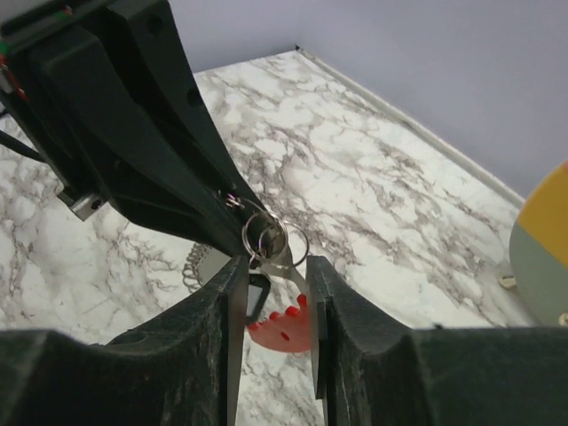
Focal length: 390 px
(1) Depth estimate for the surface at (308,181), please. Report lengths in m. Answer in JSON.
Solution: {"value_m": 0.57}
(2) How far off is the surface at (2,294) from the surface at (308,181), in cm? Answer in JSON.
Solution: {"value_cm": 39}
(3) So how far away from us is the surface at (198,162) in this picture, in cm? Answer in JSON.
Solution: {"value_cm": 18}
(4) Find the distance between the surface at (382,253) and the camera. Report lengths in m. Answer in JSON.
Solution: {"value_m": 0.49}
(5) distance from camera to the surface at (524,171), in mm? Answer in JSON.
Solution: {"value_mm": 584}
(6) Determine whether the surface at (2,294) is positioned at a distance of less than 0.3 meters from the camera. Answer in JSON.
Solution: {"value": false}
